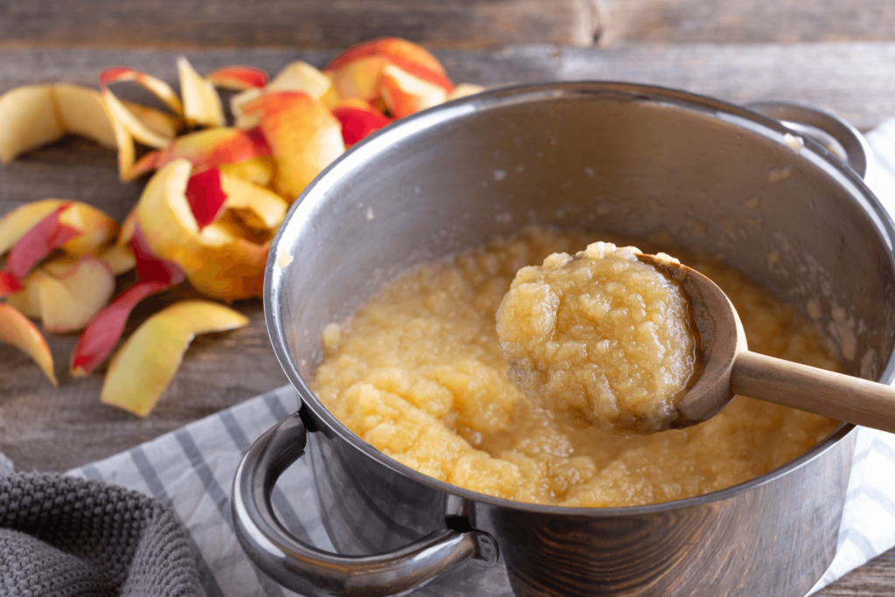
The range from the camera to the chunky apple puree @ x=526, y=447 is 17.8 inches.
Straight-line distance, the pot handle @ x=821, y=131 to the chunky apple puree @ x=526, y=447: 7.1 inches.
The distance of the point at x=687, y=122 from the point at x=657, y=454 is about 5.3 inches.
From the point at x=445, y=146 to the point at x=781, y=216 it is 5.4 inches.
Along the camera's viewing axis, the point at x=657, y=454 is 17.4 inches out.
